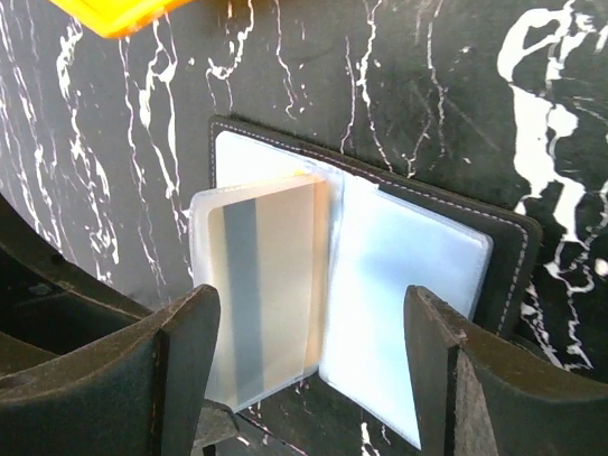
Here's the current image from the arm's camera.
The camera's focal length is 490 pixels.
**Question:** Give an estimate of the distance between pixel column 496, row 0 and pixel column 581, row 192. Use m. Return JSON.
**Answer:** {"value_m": 0.059}

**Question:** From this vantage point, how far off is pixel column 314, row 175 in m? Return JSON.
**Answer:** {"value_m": 0.193}

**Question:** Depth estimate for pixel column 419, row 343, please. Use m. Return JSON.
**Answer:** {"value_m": 0.121}

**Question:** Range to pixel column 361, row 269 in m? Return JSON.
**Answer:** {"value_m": 0.188}

